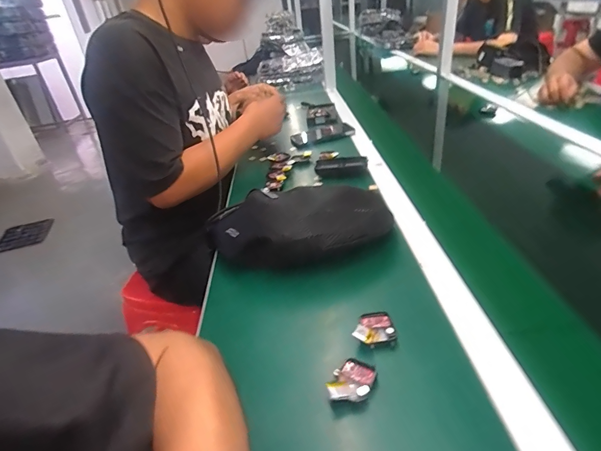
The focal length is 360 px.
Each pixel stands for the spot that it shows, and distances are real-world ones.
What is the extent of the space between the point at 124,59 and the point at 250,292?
457 millimetres

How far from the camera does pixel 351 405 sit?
1.151ft

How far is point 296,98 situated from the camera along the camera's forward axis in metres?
1.42

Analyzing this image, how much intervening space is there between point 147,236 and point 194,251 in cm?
12.3

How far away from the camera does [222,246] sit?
542mm

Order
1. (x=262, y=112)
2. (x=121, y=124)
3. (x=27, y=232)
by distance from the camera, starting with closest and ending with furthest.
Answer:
(x=121, y=124)
(x=262, y=112)
(x=27, y=232)

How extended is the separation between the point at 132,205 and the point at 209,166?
20.6 centimetres

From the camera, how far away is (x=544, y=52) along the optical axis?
4.407 feet

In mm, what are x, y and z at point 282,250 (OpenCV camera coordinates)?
(-24, 34, 488)

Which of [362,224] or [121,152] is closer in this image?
[362,224]

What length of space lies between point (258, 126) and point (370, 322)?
542 mm

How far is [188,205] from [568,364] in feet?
3.45

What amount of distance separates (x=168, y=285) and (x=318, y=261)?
480mm

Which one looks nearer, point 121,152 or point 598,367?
point 121,152

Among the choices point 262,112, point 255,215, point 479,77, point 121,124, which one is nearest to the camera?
point 255,215

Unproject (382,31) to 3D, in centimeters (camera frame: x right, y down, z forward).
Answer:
(51.6, -122.4, 228.8)

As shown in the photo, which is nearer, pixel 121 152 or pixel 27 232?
pixel 121 152

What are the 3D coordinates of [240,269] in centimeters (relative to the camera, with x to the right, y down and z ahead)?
(-8.7, 6.3, 52.6)

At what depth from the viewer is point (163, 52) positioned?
694 millimetres

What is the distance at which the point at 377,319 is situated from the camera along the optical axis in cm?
41.8

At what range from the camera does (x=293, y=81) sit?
4.834 feet

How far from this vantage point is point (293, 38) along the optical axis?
7.321 feet

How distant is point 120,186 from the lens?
2.459 ft
